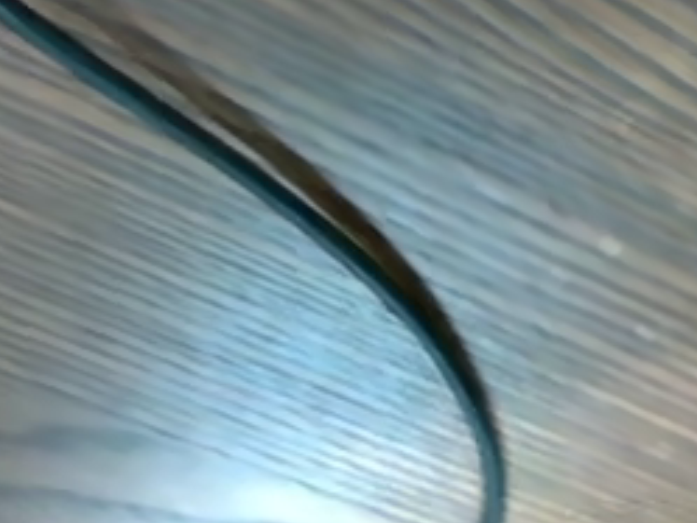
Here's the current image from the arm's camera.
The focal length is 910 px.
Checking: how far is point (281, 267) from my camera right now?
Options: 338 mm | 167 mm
167 mm
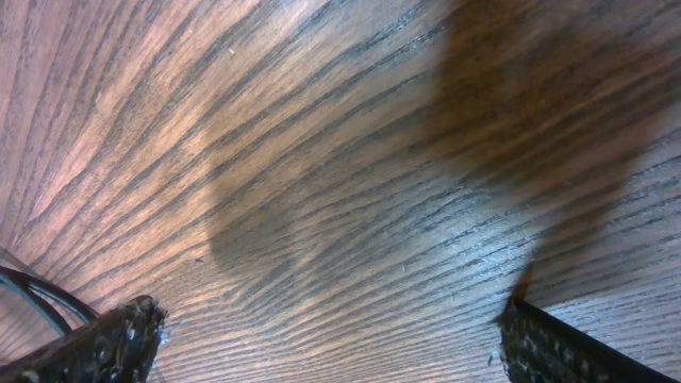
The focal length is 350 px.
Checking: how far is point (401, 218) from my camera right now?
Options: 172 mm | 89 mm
89 mm
